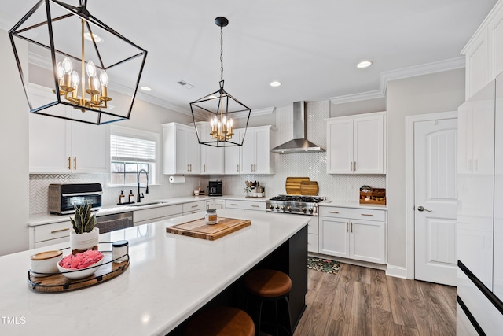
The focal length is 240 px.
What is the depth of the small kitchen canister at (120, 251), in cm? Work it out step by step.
Opposite edges: (120, 240), (120, 262)
Real size ≈ 11.6 cm
Size in pixels = 262 − 240 = 22 px
Distance from the camera = focal length × real size ÷ size in pixels = 240 × 11.6 ÷ 22 = 126.5 cm
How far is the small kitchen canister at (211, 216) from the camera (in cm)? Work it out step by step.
Opposite edges: (211, 208), (211, 224)
Real size ≈ 14.1 cm
Size in pixels = 224 − 208 = 16 px
Distance from the camera = focal length × real size ÷ size in pixels = 240 × 14.1 ÷ 16 = 211.5 cm
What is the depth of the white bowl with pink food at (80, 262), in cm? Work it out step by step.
Opposite edges: (57, 267), (104, 258)
Real size ≈ 21.1 cm
Size in pixels = √((104 − 57)² + (267 − 258)²) = 48 px
Distance from the camera = focal length × real size ÷ size in pixels = 240 × 21.1 ÷ 48 = 105.5 cm
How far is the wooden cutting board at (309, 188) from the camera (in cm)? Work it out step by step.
Opposite edges: (299, 188), (319, 188)
Real size ≈ 36.7 cm
Size in pixels = 319 − 299 = 20 px
Distance from the camera = focal length × real size ÷ size in pixels = 240 × 36.7 ÷ 20 = 440.4 cm
